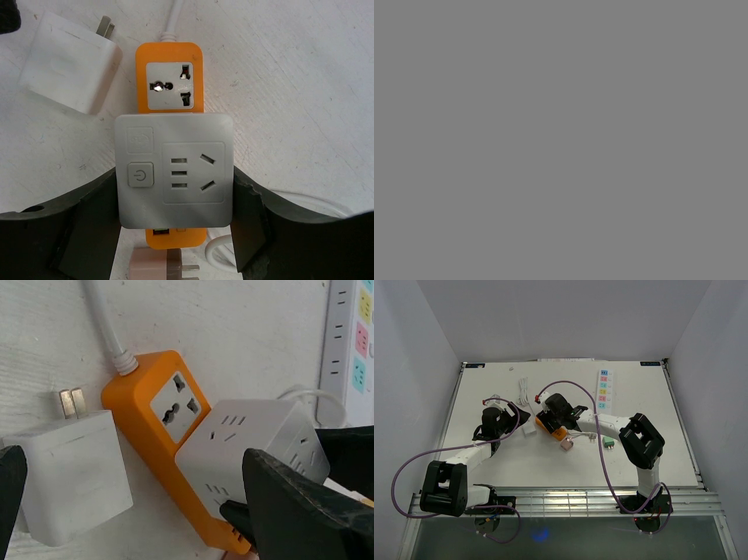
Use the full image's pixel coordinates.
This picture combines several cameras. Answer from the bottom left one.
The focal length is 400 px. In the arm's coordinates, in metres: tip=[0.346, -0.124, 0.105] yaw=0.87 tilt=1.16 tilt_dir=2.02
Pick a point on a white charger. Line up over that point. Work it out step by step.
White charger: pixel (77, 488)
Going straight down, the gripper lands at: (54, 456)
Gap right in the picture ~ 0.014 m
Gap up in the picture ~ -0.016 m
Picture right, in the arm's axes = (cos(yaw), sin(yaw)) = (cos(0.87), sin(0.87)) = (0.645, 0.764)
Picture up, in the arm's axes = (-sin(yaw), cos(yaw)) = (-0.764, 0.645)
Move = gap right * picture right + gap up * picture up = 0.014 * (0.645, 0.764) + (-0.016) * (-0.764, 0.645) = (0.021, 0.000) m
Target = tip + move = (0.346, -0.124) + (0.021, 0.000) = (0.367, -0.124) m
Length of the move = sqrt(0.021**2 + 0.000**2) = 0.021 m
Lined up already (within 0.02 m)? 0.021 >= 0.02, so no
